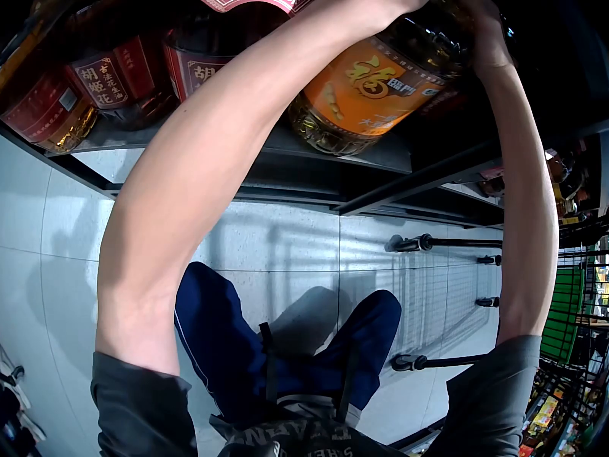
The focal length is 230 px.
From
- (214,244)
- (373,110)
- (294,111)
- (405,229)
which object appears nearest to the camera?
(373,110)

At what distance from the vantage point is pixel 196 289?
43.6 centimetres

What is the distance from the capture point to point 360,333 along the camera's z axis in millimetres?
526

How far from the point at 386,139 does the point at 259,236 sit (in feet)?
1.603

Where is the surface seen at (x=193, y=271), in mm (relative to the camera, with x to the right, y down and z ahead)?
(-235, 90, 450)

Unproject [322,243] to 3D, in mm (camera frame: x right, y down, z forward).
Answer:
(61, 53, 796)

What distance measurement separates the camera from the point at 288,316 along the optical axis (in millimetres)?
731

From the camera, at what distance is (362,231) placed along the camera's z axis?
851mm

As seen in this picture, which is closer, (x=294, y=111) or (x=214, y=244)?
(x=294, y=111)

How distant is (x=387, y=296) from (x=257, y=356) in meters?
0.368

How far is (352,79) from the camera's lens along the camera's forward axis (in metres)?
0.191

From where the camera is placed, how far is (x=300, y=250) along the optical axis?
0.771 meters

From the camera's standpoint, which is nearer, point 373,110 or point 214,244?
point 373,110

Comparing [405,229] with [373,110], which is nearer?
[373,110]

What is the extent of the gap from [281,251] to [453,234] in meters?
0.873

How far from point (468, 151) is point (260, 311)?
69.5 cm

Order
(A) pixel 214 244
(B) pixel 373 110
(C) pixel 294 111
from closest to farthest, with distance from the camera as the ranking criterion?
(B) pixel 373 110
(C) pixel 294 111
(A) pixel 214 244

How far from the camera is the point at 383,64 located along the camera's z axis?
15.7cm

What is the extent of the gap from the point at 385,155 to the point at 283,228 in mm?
443

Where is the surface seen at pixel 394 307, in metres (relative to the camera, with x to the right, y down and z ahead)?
(0.246, 0.212, 0.575)

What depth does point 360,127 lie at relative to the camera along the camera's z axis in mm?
258

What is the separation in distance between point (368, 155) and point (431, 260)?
0.773m

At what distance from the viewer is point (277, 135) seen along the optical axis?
0.338m
